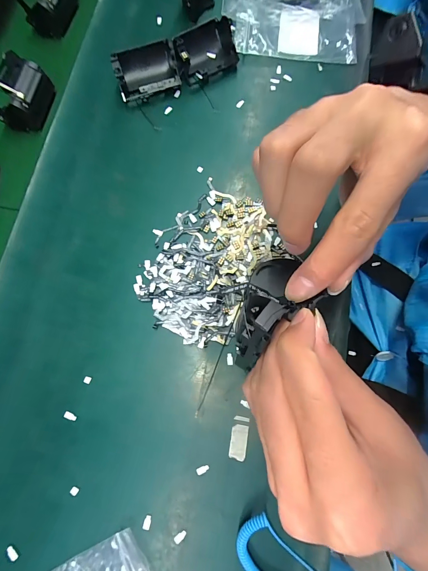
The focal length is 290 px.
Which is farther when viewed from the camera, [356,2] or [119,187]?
[356,2]

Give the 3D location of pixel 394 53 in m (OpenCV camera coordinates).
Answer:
(0.129, -0.166, 0.208)

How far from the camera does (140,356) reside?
0.943 feet

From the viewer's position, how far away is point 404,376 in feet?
1.178

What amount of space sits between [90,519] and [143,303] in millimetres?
193

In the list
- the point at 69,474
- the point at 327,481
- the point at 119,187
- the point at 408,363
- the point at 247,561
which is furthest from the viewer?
the point at 408,363

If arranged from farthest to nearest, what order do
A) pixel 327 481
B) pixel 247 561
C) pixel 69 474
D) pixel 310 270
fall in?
pixel 69 474 → pixel 247 561 → pixel 310 270 → pixel 327 481

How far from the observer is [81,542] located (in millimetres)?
248

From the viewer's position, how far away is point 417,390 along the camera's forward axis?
1.156 feet

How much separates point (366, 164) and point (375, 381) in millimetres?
326

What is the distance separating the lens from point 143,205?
12.54 inches

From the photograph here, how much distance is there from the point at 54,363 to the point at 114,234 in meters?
0.145

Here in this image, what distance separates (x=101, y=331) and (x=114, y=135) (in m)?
0.231

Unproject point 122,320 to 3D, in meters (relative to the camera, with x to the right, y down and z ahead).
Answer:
(-0.093, 0.036, 0.295)

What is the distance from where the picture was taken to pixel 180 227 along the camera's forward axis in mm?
316

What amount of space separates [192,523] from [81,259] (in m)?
0.271

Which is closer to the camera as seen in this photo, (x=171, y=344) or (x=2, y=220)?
(x=171, y=344)

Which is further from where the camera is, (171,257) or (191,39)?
(191,39)

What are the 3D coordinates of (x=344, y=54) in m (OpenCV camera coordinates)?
(0.162, -0.288, 0.362)

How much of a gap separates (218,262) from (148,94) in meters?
0.223

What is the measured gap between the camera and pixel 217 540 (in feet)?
0.820

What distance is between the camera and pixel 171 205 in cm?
32.0

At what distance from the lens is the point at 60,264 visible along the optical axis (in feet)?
1.012
